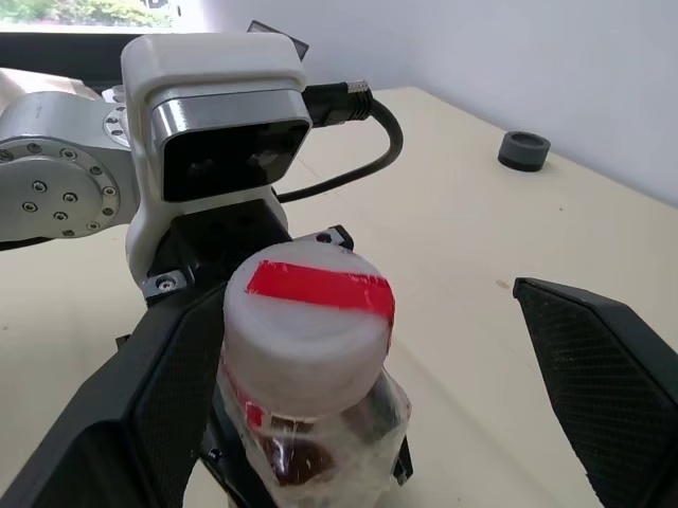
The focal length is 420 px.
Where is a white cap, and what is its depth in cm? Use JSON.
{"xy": [302, 359], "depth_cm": 8.9}
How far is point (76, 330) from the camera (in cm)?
30.0
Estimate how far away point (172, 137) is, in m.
0.10
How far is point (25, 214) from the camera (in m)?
0.19
